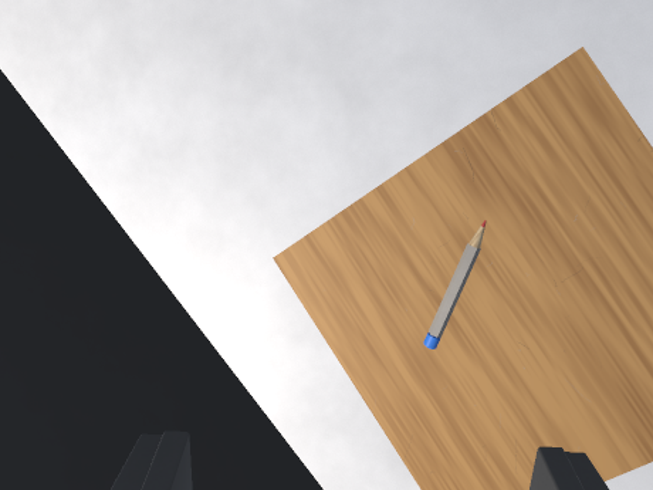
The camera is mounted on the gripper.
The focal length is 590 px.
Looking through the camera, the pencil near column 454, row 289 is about 41.9 centimeters away.
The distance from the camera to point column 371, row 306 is 44.9 centimeters.
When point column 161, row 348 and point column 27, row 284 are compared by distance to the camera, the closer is point column 27, row 284.
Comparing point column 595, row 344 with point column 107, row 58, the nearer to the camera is point column 595, row 344.
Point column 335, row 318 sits 45.9 centimeters from the camera.
